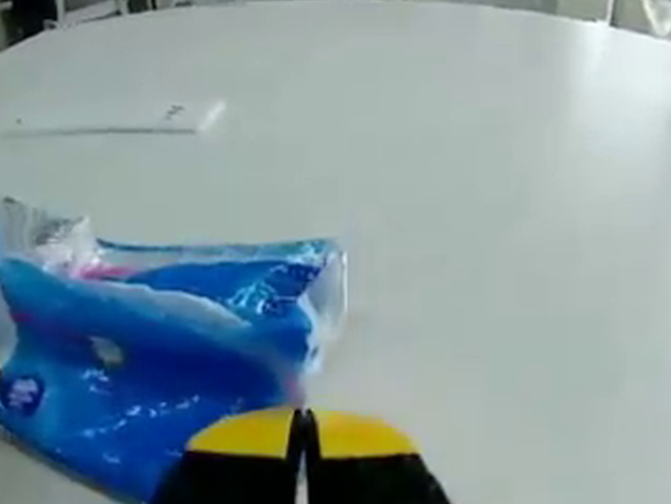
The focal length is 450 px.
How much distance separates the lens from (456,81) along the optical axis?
39.6 cm

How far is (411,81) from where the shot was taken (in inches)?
15.49

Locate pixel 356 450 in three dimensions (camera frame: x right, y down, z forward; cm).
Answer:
(0.5, 4.4, 9.2)

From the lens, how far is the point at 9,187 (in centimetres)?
27.5

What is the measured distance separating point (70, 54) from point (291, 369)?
72.8cm

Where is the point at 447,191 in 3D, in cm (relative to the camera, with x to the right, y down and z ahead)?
(6.7, -3.5, 25.7)

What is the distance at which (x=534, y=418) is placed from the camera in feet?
0.481

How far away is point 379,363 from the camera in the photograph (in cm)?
16.9

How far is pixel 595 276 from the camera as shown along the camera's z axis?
0.199m

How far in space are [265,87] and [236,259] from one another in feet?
0.888

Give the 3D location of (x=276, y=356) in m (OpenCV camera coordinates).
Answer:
(-0.017, 0.032, 0.130)

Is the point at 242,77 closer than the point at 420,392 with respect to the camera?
No

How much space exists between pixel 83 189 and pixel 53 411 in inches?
7.35

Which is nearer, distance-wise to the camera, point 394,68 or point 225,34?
point 394,68

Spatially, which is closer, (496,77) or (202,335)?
(202,335)

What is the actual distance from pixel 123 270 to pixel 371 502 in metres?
0.146

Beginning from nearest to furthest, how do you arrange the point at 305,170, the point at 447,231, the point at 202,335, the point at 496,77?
the point at 202,335 → the point at 447,231 → the point at 305,170 → the point at 496,77

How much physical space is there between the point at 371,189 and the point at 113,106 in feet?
0.934

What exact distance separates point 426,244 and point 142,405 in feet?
0.497

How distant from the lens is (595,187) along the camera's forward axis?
258mm

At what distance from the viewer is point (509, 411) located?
150 mm

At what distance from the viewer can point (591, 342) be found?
0.170 meters

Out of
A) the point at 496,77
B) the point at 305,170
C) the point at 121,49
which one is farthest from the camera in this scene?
the point at 121,49
